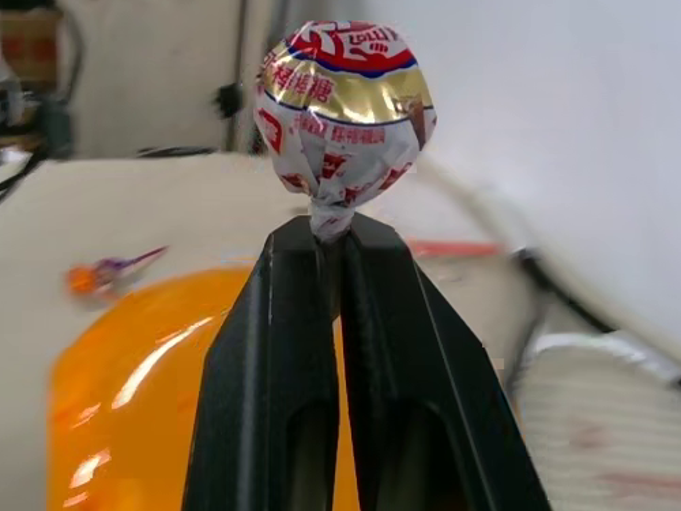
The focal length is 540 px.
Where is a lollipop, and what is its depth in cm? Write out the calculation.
Pixel: (345, 112)
Endpoints: (296, 35), (389, 185)
Span in the image = sqrt((389 - 296)**2 + (185 - 35)**2) = 176 px
Actual span ~ 2.8 cm
Distance from the camera = focal length * actual span / span in the image = 540 * 2.8 / 176 = 8.6 cm
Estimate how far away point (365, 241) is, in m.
0.085
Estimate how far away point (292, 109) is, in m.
0.080
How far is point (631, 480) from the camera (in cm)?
38.5
